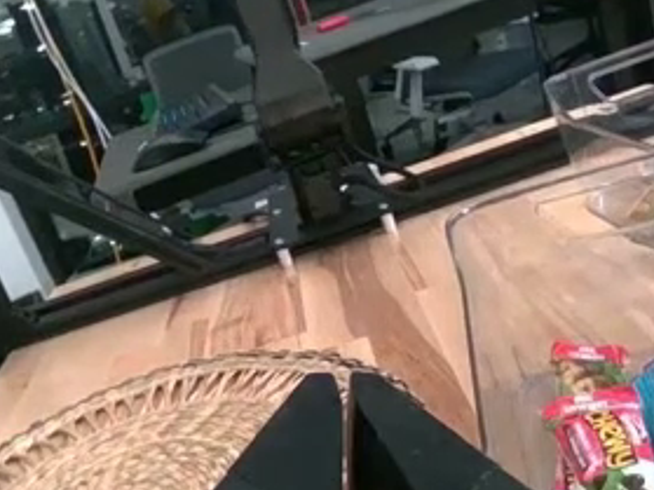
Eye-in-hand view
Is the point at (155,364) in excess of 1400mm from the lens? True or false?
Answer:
false
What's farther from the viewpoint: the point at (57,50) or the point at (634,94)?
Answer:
the point at (57,50)
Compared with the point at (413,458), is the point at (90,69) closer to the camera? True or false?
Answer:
false
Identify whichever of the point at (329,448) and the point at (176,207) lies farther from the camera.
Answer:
the point at (176,207)
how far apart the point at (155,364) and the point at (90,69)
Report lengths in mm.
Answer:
~3299mm
